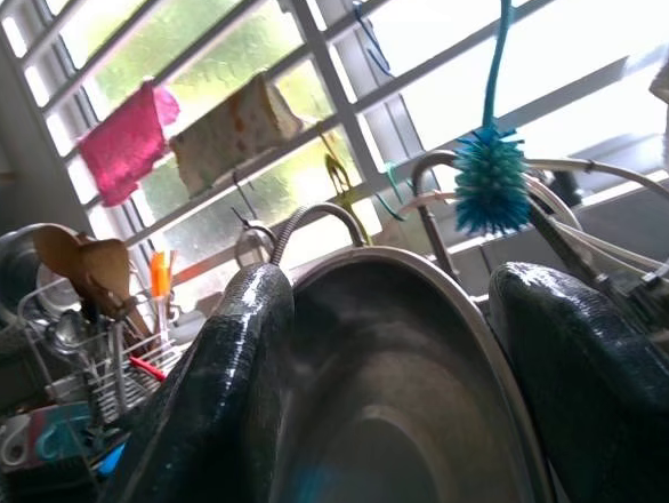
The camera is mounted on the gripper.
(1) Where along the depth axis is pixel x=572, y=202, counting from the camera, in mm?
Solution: The estimated depth of pixel x=572, y=202 from the camera is 526 mm.
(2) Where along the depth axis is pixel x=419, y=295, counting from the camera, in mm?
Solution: The estimated depth of pixel x=419, y=295 from the camera is 121 mm.
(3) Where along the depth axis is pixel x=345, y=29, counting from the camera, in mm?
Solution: The estimated depth of pixel x=345, y=29 from the camera is 621 mm.
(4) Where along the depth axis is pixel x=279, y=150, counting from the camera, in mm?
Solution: The estimated depth of pixel x=279, y=150 from the camera is 702 mm.
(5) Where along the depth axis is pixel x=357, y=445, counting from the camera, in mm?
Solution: The estimated depth of pixel x=357, y=445 from the camera is 141 mm.
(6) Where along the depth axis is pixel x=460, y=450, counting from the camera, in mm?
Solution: The estimated depth of pixel x=460, y=450 from the camera is 113 mm.
